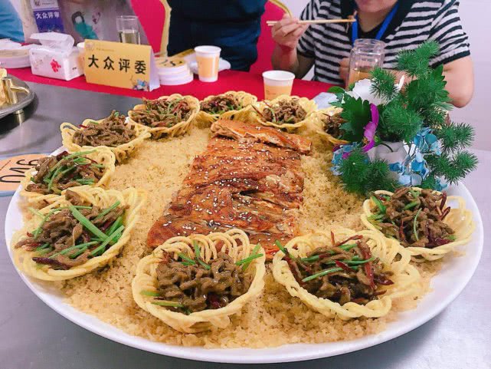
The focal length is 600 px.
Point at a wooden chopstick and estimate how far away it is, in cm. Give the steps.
Position in the image: (315, 21)
Edges: (266, 22), (355, 19)
Apparent span = √((355 - 266)² + (22 - 19)²) = 89 px
Physical span ≈ 19.1 cm
Distance = focal length · physical span / apparent span = 600 · 19.1 / 89 = 128.8 cm
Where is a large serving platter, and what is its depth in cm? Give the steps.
Position in the image: (288, 353)
Edges: (50, 307), (460, 291)
Apparent span = √((460 - 50)² + (307 - 291)²) = 410 px
Physical span ≈ 45.8 cm
Distance = focal length · physical span / apparent span = 600 · 45.8 / 410 = 67.0 cm
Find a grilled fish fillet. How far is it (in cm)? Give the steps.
Position in the image: (260, 134)
Edges: (211, 124), (311, 145)
Apparent span = √((311 - 211)² + (145 - 124)²) = 102 px
Physical span ≈ 17.6 cm
Distance = focal length · physical span / apparent span = 600 · 17.6 / 102 = 103.5 cm
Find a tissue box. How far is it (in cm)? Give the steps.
Position in the image: (55, 57)
Edges: (31, 37), (83, 74)
Apparent span = √((83 - 31)² + (74 - 37)²) = 64 px
Physical span ≈ 14.7 cm
Distance = focal length · physical span / apparent span = 600 · 14.7 / 64 = 137.8 cm
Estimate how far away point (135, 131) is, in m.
1.015
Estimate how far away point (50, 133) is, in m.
1.117
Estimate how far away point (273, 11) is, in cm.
171.5
